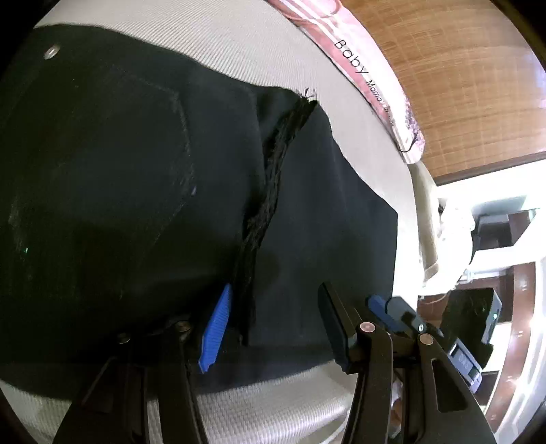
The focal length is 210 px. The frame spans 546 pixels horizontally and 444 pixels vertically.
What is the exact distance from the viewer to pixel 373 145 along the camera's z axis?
0.36 meters

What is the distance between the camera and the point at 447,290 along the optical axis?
36.85 inches

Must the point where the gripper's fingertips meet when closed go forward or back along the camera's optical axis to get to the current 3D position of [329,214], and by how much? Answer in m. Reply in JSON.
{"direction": "forward", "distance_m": 0.049}

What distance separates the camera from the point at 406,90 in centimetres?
45.3

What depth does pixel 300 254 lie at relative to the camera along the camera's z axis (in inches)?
5.95

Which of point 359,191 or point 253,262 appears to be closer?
point 253,262

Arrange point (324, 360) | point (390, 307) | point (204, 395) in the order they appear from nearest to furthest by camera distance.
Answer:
point (204, 395) → point (390, 307) → point (324, 360)

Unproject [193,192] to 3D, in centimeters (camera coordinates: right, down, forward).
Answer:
(-4.2, -2.0, 10.4)

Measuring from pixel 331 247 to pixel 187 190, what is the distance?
0.418 ft

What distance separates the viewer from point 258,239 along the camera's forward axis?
12.7 centimetres

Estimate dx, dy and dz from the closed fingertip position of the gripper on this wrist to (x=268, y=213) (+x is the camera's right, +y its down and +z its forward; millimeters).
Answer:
(-3, -45, 4)

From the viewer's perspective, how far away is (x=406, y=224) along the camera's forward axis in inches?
18.63

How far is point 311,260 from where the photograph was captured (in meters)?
0.16

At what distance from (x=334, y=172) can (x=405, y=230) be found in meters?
0.40

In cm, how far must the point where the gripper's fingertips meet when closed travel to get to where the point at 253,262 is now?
2.1

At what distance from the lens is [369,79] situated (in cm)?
32.0

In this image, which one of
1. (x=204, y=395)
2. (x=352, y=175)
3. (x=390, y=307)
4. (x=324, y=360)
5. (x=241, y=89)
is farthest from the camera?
(x=352, y=175)

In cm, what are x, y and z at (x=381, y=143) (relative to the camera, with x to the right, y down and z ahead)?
(24.7, -19.9, 40.7)

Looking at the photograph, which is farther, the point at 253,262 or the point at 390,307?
the point at 390,307

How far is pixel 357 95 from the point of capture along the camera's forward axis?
360 millimetres

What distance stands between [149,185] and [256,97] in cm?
10.6

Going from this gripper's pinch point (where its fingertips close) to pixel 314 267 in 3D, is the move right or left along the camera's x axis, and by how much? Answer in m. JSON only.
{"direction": "right", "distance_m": 0.032}

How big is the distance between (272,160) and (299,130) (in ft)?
0.14

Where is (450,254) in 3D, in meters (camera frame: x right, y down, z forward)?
(0.948, 0.129, 0.820)

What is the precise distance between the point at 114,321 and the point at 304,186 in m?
0.15

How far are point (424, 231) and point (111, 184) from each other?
968 millimetres

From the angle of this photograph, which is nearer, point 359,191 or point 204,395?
point 204,395
